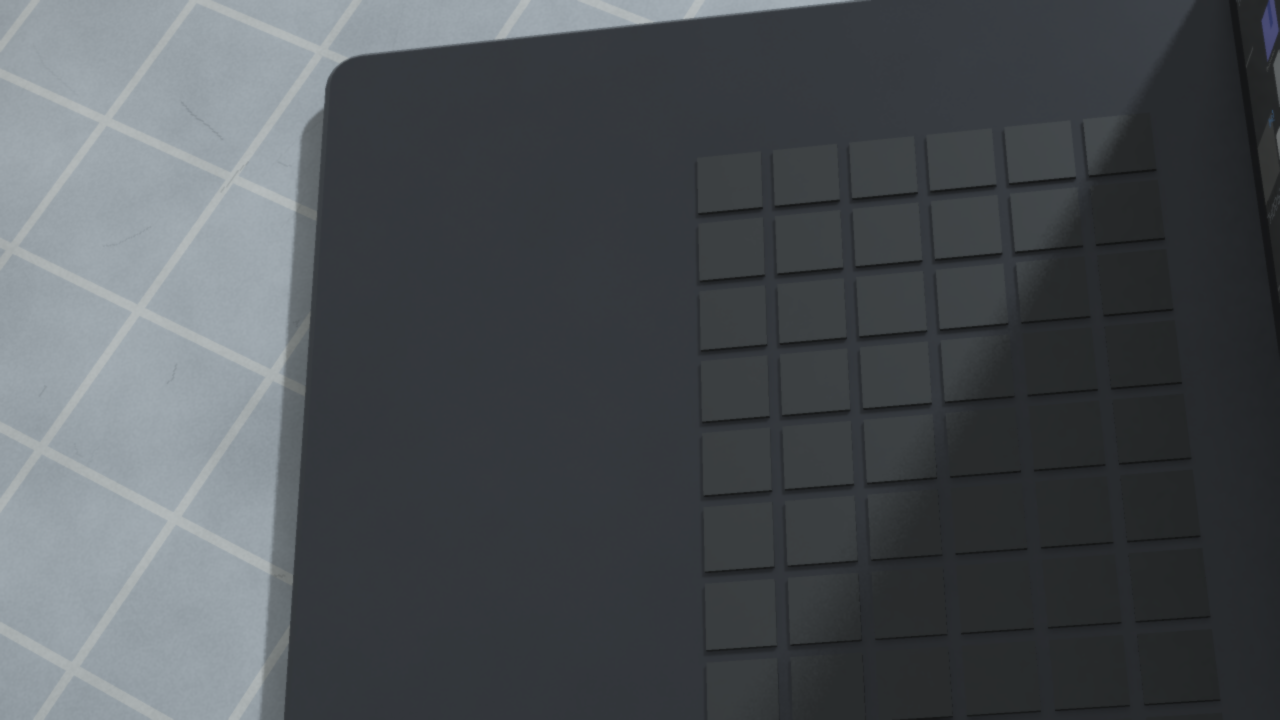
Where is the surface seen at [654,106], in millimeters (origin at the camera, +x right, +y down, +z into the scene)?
(4, -64, 611)

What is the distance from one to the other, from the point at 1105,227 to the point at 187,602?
9.39 inches

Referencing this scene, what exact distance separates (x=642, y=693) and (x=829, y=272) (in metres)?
0.113

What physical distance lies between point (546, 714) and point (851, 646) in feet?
0.230

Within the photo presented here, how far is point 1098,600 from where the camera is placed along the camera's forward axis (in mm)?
530

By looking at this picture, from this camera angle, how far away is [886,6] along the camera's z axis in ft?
2.009

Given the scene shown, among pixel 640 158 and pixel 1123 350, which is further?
pixel 640 158

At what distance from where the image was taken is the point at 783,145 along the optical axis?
59.9 centimetres

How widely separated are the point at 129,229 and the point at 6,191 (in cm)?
4.0

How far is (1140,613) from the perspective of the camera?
0.527m

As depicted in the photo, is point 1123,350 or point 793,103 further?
point 793,103

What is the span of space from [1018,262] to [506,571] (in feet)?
0.463

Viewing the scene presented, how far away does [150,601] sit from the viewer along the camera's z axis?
58.7 cm

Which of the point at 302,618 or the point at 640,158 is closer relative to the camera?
the point at 302,618

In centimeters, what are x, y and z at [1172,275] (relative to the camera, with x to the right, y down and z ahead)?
(12.5, -2.0, 56.4)

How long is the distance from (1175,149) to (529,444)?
0.170 meters

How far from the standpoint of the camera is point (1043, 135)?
1.922 feet

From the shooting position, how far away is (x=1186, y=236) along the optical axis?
568mm

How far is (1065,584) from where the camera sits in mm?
533

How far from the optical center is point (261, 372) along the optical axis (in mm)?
611

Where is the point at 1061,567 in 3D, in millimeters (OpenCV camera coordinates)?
(94, 46, 535)
